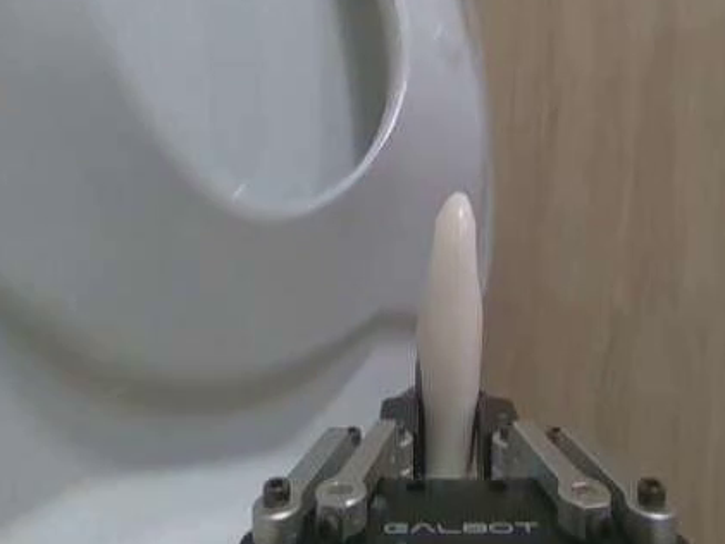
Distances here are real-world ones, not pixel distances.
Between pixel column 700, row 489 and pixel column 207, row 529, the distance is 484 millimetres.
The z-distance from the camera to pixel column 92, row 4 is 242 millimetres.
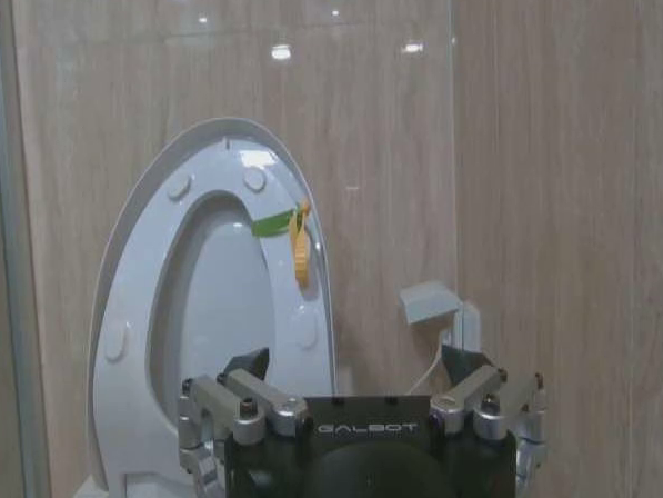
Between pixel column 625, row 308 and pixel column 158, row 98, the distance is 981 millimetres.
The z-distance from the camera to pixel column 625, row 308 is 317 millimetres.
